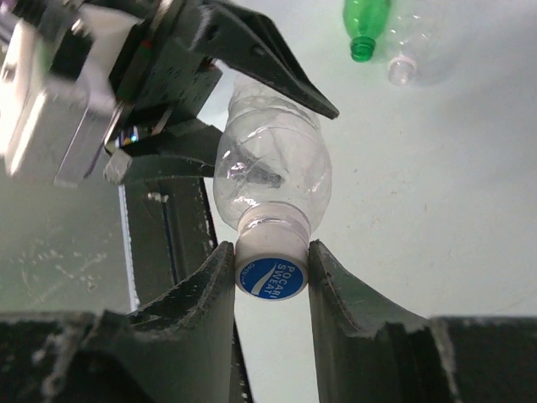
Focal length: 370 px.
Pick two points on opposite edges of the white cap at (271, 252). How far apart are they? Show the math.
Actual size ≈ 4.0 cm
Edges: (269, 300), (275, 202)
Size in pixels = √((275 − 269)² + (300 − 202)²) = 98 px
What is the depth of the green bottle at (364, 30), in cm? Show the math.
Actual size ≈ 4.5 cm
Edges: (347, 30), (383, 30)
Size in pixels = 383 − 347 = 36 px
Depth = focal length × actual size / size in pixels = 370 × 4.5 / 36 = 46.2 cm
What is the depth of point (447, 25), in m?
0.457
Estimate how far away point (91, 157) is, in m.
0.133
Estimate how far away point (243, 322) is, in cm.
41.5
